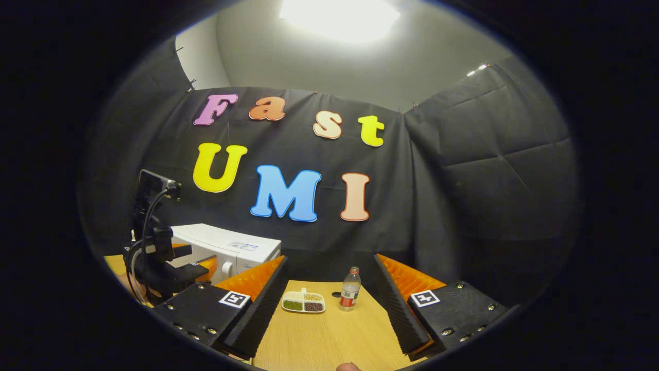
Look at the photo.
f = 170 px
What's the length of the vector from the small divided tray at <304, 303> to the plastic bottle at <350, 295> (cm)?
16.9
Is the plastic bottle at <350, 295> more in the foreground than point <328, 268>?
yes
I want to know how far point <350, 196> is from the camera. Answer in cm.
87.7
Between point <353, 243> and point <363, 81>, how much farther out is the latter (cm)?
89.6
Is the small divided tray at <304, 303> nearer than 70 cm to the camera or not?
yes
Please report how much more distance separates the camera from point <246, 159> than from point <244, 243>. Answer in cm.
30.6
